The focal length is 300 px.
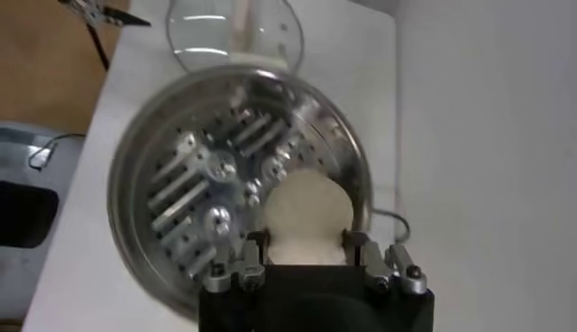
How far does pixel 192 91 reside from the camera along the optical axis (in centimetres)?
36.0

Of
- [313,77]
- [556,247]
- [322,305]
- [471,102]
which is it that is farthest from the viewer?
[313,77]

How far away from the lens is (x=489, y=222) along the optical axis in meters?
0.41

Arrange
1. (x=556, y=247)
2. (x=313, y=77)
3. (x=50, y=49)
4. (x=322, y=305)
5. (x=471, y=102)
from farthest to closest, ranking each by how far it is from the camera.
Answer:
(x=50, y=49), (x=313, y=77), (x=471, y=102), (x=556, y=247), (x=322, y=305)

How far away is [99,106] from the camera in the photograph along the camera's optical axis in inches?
20.49

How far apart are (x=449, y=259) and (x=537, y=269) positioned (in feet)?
0.45

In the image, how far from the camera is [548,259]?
0.33m

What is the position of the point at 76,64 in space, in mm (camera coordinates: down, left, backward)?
(-431, 905, -1227)

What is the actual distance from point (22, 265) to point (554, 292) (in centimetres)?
112.1

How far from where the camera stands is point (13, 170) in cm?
90.7

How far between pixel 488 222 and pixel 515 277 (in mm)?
78

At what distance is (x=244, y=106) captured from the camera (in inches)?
16.39

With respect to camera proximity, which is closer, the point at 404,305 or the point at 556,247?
the point at 404,305

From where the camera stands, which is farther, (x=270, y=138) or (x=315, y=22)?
(x=315, y=22)

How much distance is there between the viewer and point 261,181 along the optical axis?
404 mm

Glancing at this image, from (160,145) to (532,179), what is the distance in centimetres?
47.0

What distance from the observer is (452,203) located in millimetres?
488

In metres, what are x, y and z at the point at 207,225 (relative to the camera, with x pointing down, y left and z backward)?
(0.075, 0.107, -0.375)

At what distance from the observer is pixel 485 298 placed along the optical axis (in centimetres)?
39.9

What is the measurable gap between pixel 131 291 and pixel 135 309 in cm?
2.8

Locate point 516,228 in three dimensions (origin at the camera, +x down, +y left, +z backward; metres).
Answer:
(0.079, -0.288, -0.375)

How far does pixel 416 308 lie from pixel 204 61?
578 mm

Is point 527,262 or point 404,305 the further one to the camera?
point 527,262
